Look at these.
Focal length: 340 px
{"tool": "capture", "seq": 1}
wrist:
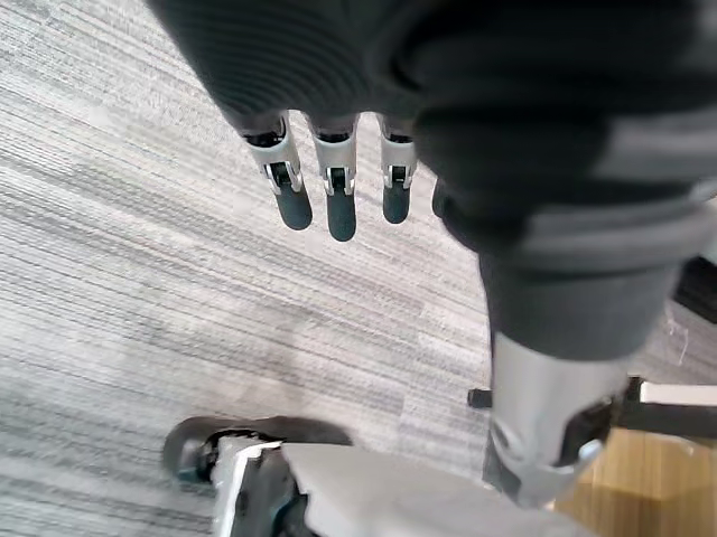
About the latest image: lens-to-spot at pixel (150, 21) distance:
40.4 centimetres.
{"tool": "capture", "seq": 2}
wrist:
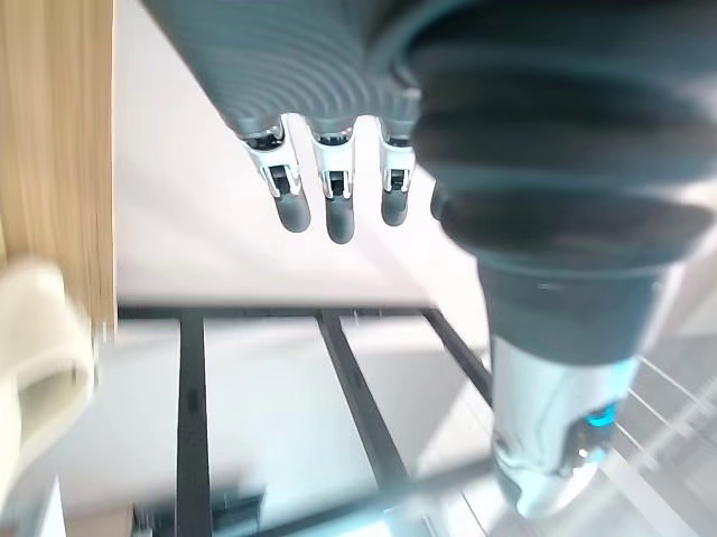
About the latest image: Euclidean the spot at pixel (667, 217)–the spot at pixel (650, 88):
1.6 centimetres.
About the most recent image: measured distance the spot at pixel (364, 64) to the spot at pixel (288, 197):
9.8 centimetres.
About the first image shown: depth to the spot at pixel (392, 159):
14.8 centimetres.
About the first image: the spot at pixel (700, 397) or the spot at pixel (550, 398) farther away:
The spot at pixel (700, 397).
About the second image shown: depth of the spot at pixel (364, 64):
5.2 centimetres.
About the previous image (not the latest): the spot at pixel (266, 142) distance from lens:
11.6 centimetres.
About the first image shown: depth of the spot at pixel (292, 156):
13.2 centimetres.
